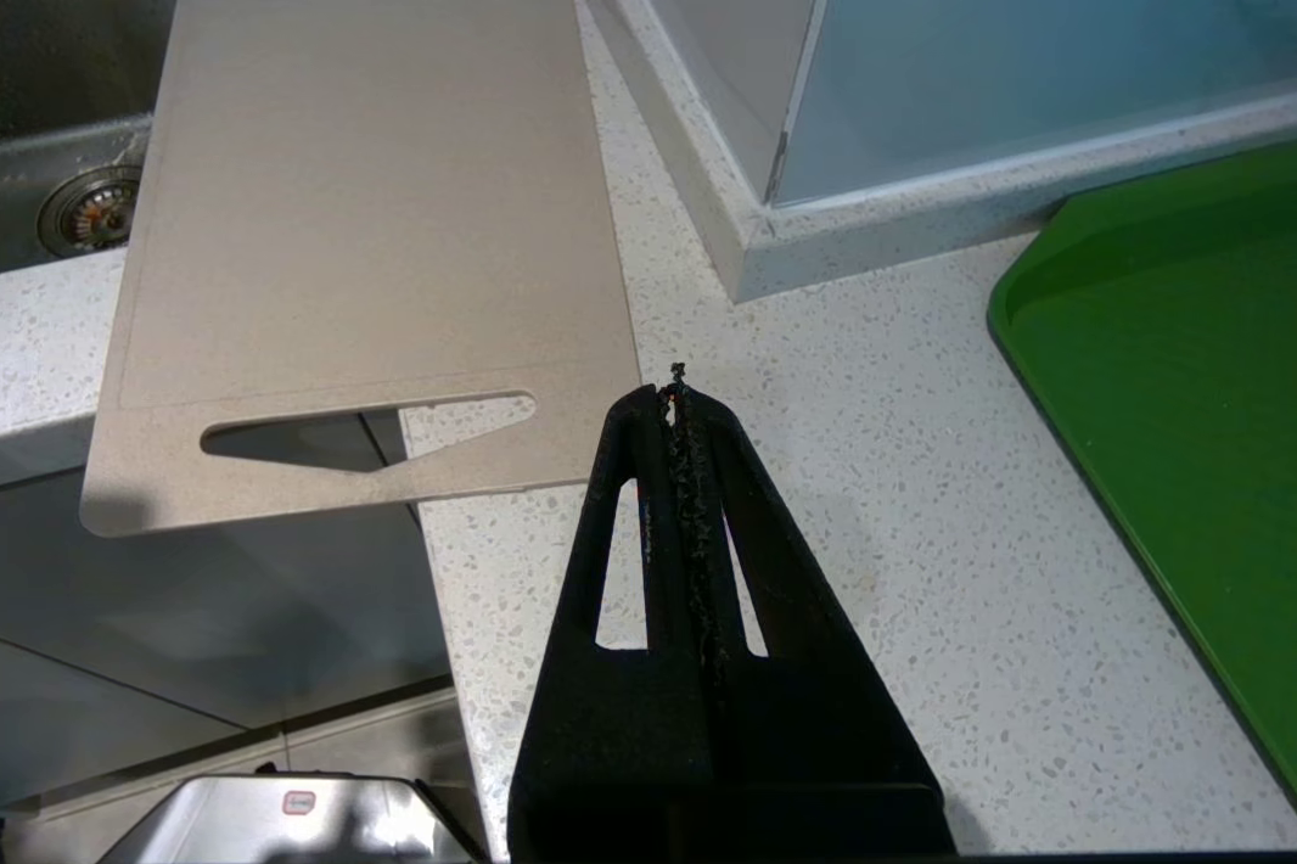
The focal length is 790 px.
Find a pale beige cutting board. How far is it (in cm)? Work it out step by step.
Location: (360, 219)
Endpoints: (125, 268), (622, 268)
Span in pixels = 622 - 125 = 497 px
True span ~ 24.7 cm
Distance = focal length * true span / span in pixels = 790 * 24.7 / 497 = 39.3 cm
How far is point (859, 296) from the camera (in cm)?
38.3
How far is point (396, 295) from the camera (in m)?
0.376
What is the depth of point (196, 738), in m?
0.946
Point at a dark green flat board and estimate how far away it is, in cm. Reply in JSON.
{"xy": [1224, 439], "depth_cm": 34.5}
